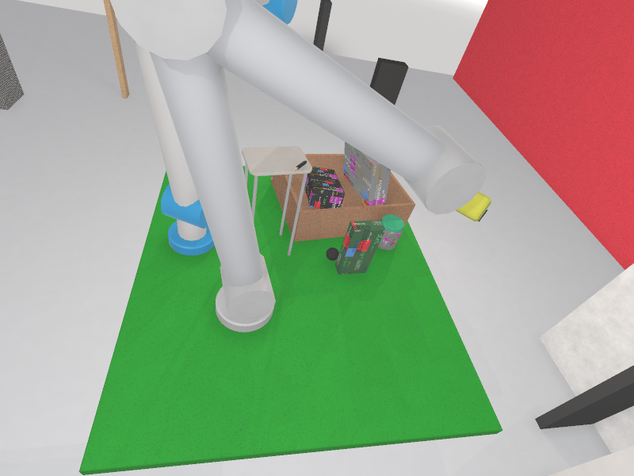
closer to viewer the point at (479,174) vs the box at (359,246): the point at (479,174)
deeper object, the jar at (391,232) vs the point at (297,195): the point at (297,195)
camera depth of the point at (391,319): 37.2 inches
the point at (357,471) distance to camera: 55.9 inches
